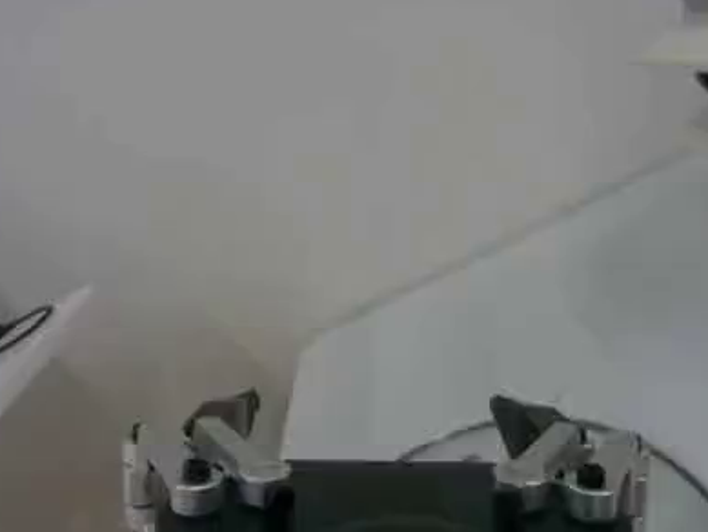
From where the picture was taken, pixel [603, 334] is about 477 mm away.
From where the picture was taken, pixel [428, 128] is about 647 mm away.
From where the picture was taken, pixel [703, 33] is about 335 mm away.
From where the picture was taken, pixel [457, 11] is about 597 mm away.
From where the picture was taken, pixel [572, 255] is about 597 mm away.
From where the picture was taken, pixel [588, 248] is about 594 mm away.
